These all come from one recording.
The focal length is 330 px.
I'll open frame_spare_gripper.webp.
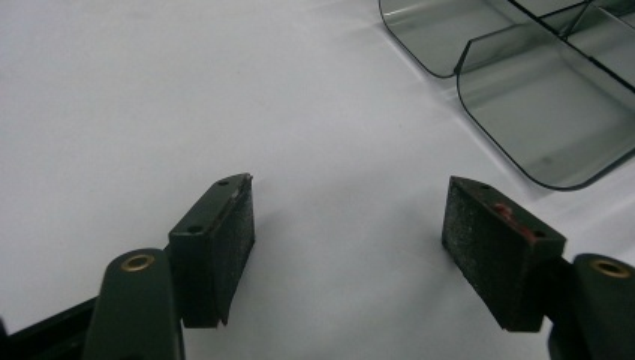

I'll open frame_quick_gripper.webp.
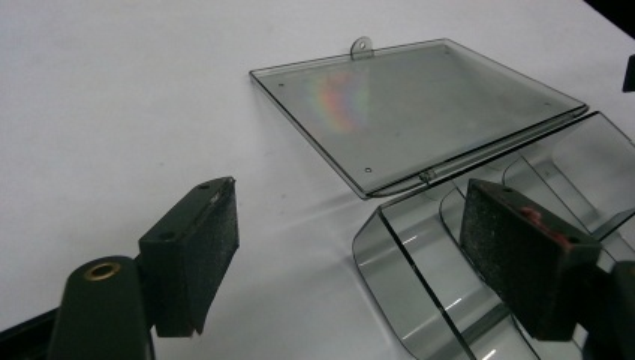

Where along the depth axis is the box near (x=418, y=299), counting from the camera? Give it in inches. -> about 4.8 in
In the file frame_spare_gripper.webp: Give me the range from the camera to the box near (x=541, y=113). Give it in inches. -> about 5.2 in
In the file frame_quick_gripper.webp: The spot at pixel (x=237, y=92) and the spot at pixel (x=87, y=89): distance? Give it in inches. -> about 3.1 in
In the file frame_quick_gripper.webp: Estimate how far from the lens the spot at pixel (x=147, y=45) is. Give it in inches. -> about 7.9 in
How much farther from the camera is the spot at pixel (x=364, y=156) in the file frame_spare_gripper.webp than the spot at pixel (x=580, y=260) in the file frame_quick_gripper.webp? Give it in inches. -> 2.5 in
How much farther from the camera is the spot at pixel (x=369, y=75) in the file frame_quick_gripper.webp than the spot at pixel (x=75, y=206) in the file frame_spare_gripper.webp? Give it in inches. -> 4.9 in
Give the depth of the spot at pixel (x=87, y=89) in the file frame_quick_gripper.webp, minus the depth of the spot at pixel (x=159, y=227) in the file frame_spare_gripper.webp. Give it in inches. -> 2.6 in
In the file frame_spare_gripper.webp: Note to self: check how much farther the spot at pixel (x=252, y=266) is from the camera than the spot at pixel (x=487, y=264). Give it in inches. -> about 1.1 in
